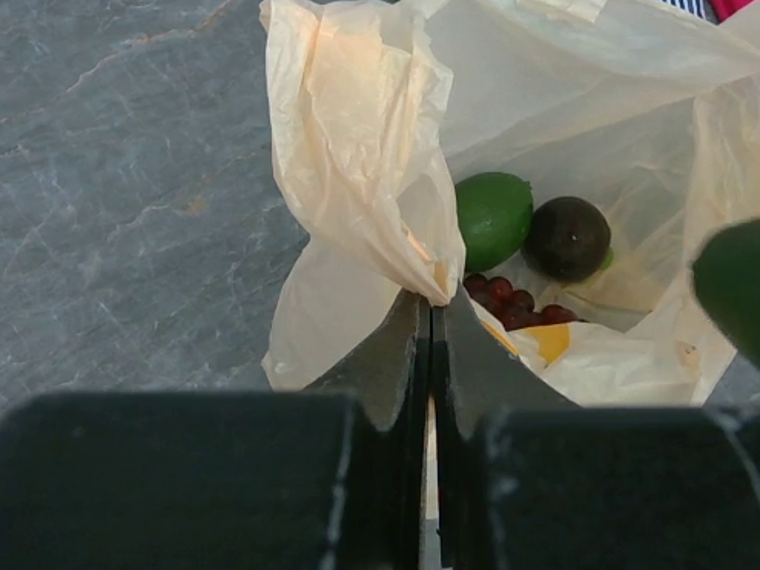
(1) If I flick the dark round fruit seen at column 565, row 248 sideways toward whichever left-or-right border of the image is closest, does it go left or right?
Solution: Right.
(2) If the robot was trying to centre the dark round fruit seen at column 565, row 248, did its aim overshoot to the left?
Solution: Yes.
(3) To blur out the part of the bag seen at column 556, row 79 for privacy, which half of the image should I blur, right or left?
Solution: Right.
